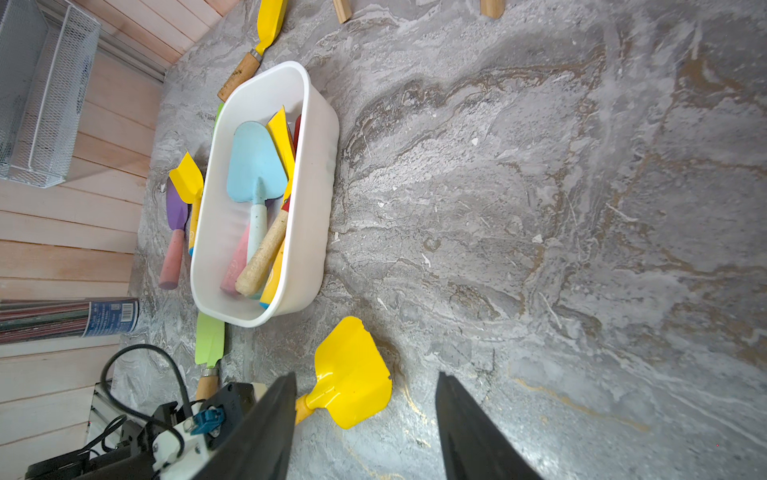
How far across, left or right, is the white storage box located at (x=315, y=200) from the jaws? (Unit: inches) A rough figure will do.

2 inches to the left

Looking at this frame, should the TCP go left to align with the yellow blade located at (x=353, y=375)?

Yes

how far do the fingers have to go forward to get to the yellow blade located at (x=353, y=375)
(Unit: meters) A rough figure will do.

0.10 meters

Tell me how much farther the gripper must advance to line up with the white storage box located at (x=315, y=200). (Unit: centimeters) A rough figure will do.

18 centimeters

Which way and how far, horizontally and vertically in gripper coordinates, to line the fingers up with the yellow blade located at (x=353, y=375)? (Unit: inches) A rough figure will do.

1 inch to the left; 5 inches down

